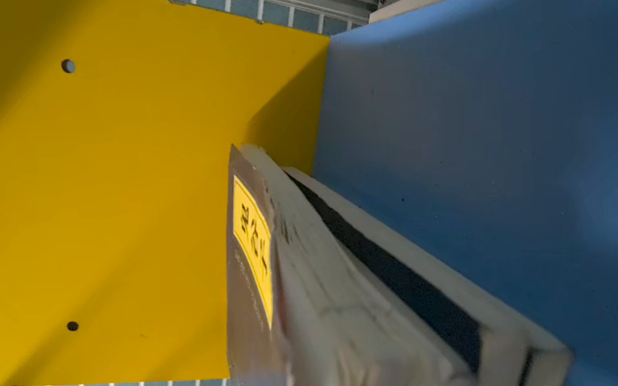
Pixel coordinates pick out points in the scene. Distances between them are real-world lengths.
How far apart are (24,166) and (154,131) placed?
6.3 cm

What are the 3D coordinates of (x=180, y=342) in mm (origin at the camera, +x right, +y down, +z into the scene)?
(-78, 86, 250)

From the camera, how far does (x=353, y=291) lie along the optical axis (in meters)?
0.097

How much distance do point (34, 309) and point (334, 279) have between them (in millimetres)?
200

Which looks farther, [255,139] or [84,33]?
[255,139]

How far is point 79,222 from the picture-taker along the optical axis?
0.721ft

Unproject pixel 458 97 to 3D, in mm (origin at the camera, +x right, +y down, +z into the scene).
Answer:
(43, -25, 127)

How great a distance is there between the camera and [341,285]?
98mm

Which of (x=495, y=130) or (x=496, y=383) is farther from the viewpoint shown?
(x=495, y=130)

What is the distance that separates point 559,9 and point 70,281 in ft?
0.776

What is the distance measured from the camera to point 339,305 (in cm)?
8.9

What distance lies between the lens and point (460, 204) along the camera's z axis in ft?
0.393

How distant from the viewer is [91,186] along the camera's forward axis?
218 mm

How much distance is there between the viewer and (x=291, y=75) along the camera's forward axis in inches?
9.35

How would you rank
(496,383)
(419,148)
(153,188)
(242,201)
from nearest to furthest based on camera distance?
(496,383) → (419,148) → (242,201) → (153,188)

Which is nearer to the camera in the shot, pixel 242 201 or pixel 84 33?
pixel 242 201

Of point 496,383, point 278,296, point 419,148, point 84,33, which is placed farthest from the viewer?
point 84,33

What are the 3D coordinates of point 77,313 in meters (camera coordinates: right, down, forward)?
(-0.129, 0.063, 0.228)

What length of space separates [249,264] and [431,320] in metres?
0.079

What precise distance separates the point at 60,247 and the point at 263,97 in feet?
0.425

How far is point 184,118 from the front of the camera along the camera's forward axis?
0.225 metres

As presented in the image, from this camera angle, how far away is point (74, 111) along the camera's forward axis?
21.0 cm

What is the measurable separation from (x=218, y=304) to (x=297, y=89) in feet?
0.410
